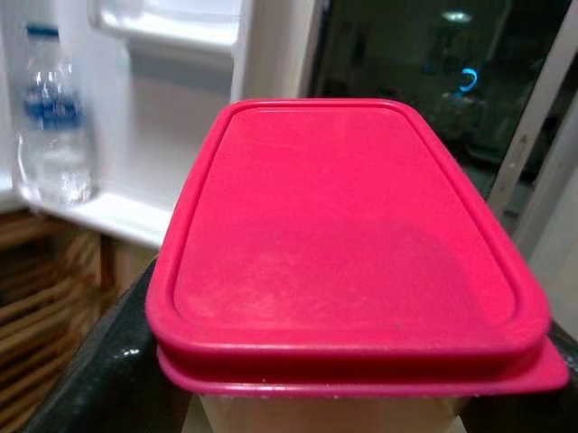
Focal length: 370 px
Input: Is it the point at <197, 50> or the point at <526, 248> that's closer to the camera?
Output: The point at <197, 50>
Input: How much distance separates the camera from the point at <26, 338> in cm? Spell it out.
Output: Sixty-one centimetres
Input: Compute the depth of the point at <227, 236> in camera coordinates. Answer in cm. Spell it out.
Output: Six centimetres
Input: How far does the camera sit from the point at <494, 321> in cm? Spell it out.
Output: Six centimetres
Input: What's the camera's distance to the point at <178, 15> in cm? Spell it out.
Output: Thirty-eight centimetres
Input: Find the depth of the point at <20, 115>. Answer in cm. Spell it out.
Output: Forty-five centimetres
Input: Could you work out the distance between the point at <494, 321> and the point at <178, 15> in cm? Spell it out.
Output: Forty-two centimetres
